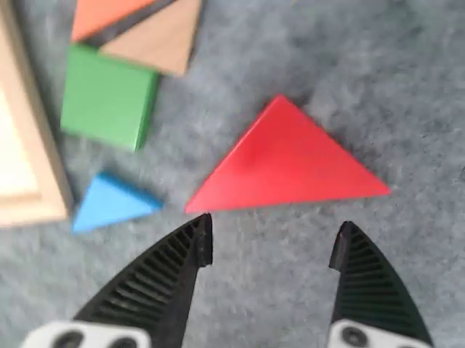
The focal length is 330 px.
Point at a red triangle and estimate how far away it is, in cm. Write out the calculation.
Location: (285, 161)
Opposite edges: (278, 96), (287, 202)
Size in the image = √((287 − 278)² + (202 − 96)²) = 106 px
Physical size ≈ 5.0 cm
Depth = focal length × physical size / size in the image = 330 × 5.0 / 106 = 15.6 cm
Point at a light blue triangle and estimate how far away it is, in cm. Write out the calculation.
Location: (112, 201)
Opposite edges: (105, 173), (118, 222)
Size in the image = √((118 − 105)² + (222 − 173)²) = 51 px
Physical size ≈ 2.4 cm
Depth = focal length × physical size / size in the image = 330 × 2.4 / 51 = 15.5 cm
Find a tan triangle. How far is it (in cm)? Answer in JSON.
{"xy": [158, 43], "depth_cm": 13.3}
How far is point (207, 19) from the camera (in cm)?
13.4
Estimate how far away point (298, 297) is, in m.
0.18
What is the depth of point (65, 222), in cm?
17.3
